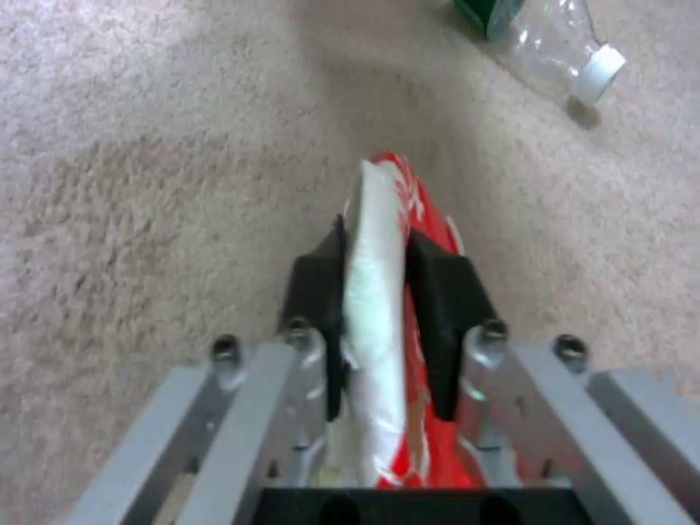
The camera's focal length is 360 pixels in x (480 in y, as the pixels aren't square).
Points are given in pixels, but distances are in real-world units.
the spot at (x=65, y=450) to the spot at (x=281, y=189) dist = 121 millimetres.
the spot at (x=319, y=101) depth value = 224 millimetres.
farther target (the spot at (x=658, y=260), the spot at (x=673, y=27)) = The spot at (x=673, y=27).
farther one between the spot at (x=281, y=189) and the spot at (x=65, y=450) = The spot at (x=281, y=189).
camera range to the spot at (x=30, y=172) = 172 millimetres.
